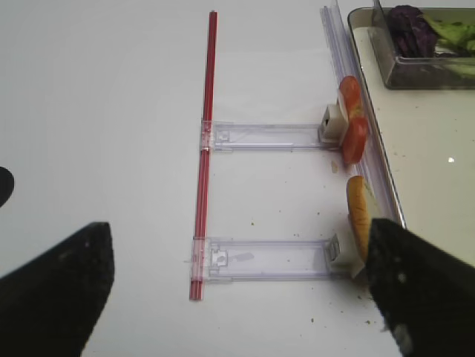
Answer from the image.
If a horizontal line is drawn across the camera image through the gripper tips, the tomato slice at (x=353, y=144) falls above it.
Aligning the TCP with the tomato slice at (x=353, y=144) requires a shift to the right.
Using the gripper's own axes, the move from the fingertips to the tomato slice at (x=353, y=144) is 11.1 cm right, 4.2 cm down and 22.5 cm forward.
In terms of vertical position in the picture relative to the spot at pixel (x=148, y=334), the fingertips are further up.
